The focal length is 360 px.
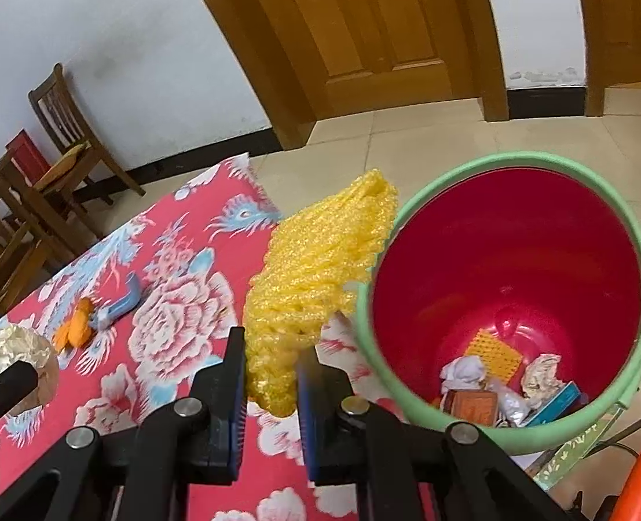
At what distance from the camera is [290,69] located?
1.412m

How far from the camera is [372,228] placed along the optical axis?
119 mm

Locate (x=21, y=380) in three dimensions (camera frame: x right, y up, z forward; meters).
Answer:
(-0.156, -0.068, 0.133)

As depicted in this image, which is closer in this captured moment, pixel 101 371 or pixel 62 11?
pixel 101 371

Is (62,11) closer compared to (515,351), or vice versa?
(515,351)

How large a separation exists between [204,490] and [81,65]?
1.940 metres

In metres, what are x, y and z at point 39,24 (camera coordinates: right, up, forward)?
(-1.391, 1.225, 1.084)

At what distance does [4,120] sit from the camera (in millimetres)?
1620

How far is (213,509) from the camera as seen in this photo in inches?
6.63

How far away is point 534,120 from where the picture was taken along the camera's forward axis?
3.656 ft

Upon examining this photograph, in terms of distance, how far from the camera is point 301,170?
4.612 feet

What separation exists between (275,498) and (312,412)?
0.130 m

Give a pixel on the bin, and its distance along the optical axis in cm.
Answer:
[524,269], 36.7 cm

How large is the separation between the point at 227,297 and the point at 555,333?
0.399 meters

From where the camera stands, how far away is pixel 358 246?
0.115 meters

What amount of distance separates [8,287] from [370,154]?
1.425 metres

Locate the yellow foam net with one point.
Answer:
[314, 263]

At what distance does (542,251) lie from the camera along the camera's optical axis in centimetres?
33.2
